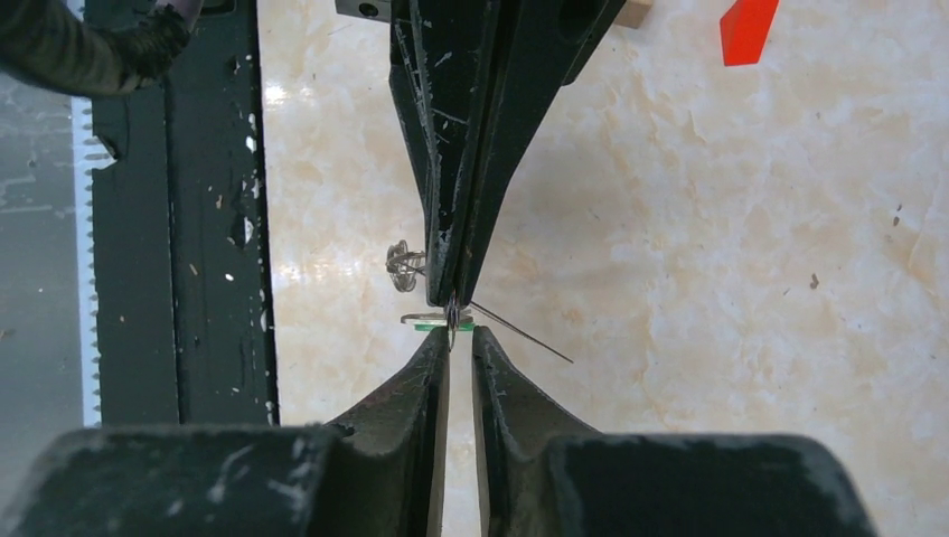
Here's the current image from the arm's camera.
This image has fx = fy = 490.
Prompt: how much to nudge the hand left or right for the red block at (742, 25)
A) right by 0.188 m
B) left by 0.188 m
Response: A)

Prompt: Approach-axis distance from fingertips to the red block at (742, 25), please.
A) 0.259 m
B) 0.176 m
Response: A)

